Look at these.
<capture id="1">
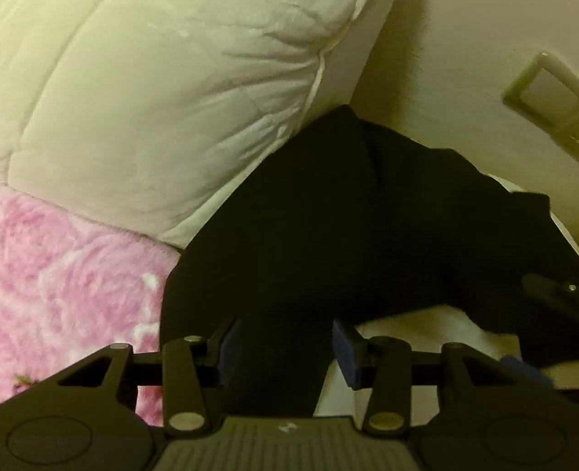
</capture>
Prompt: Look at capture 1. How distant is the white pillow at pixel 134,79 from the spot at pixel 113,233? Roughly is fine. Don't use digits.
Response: Eighteen centimetres.

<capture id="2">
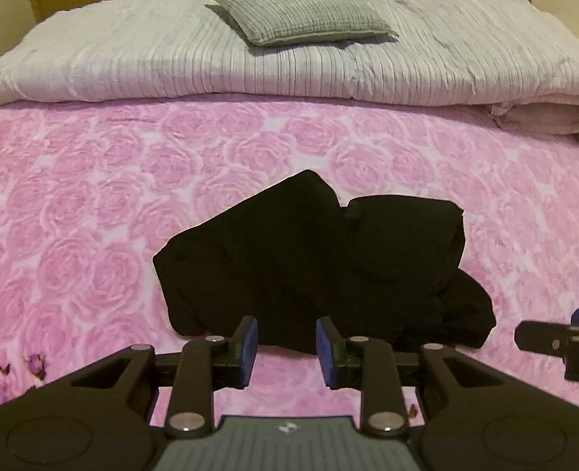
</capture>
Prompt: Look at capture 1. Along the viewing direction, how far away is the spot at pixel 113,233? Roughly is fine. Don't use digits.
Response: Thirty-one centimetres.

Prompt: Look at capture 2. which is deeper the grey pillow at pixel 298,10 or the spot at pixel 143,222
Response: The grey pillow at pixel 298,10.

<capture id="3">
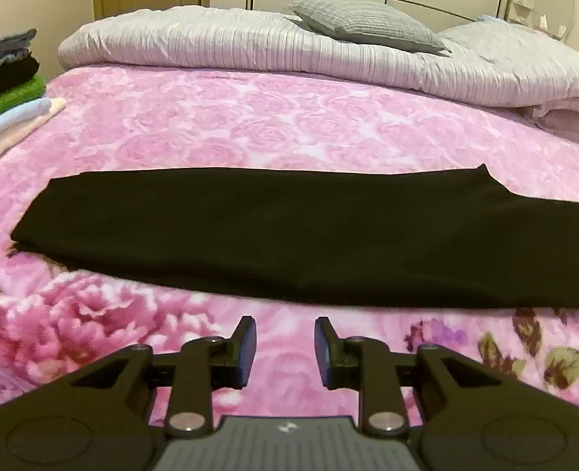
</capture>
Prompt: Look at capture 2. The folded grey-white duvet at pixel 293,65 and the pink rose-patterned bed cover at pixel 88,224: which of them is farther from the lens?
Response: The folded grey-white duvet.

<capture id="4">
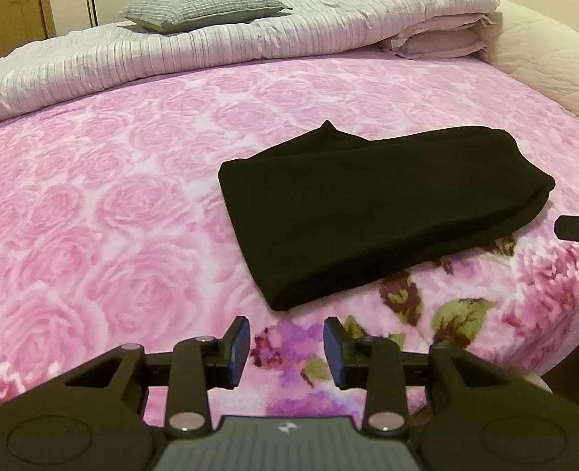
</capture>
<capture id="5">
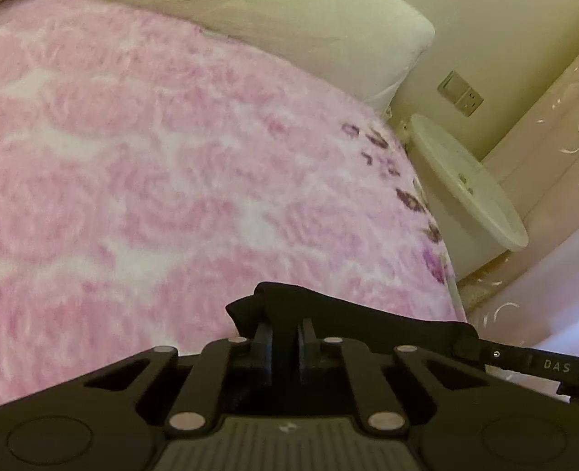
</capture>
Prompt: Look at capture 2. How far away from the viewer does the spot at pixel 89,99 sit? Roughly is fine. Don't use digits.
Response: Seventy-two centimetres.

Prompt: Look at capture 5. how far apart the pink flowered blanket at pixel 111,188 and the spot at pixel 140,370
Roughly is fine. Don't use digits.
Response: Twenty-one centimetres.

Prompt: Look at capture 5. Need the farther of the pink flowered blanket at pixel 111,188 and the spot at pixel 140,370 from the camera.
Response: The pink flowered blanket at pixel 111,188.

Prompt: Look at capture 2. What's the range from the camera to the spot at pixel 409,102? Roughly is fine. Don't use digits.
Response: Seventy-six centimetres.

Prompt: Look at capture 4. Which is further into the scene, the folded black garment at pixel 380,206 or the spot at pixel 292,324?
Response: The folded black garment at pixel 380,206.

